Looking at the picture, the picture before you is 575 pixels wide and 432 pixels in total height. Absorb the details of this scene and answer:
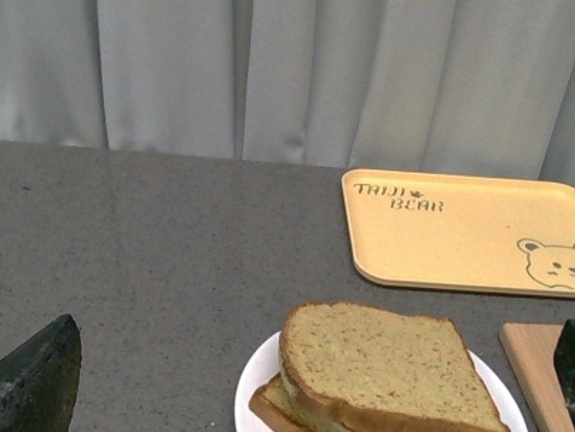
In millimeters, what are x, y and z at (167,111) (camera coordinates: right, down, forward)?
(-156, -134, 733)

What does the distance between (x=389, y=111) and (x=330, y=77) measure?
82 mm

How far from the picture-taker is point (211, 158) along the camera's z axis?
765 millimetres

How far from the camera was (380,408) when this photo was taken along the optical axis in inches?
13.12

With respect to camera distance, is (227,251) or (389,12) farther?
(389,12)

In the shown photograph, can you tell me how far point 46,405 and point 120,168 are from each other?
2.201 ft

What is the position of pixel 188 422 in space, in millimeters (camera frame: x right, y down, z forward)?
(-71, 147, 398)

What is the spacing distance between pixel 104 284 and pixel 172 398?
15.7cm

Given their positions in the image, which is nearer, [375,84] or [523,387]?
[523,387]

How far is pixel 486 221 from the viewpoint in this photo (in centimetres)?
67.5

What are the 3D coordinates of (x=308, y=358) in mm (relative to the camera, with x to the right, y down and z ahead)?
(13, 90, 359)

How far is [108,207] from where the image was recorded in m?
0.643

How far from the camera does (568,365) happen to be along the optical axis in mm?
97

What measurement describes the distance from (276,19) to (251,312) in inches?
13.61

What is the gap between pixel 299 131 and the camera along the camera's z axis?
28.91 inches

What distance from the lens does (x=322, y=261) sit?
0.586 m

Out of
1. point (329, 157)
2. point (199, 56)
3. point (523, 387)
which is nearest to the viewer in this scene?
point (523, 387)

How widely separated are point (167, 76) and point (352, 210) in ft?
0.928

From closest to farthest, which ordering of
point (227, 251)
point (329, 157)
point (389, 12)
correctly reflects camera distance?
1. point (227, 251)
2. point (389, 12)
3. point (329, 157)

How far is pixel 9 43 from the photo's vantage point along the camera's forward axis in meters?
0.697

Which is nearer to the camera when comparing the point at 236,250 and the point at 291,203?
the point at 236,250

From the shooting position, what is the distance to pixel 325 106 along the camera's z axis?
0.714m

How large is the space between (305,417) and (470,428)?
10.2 centimetres
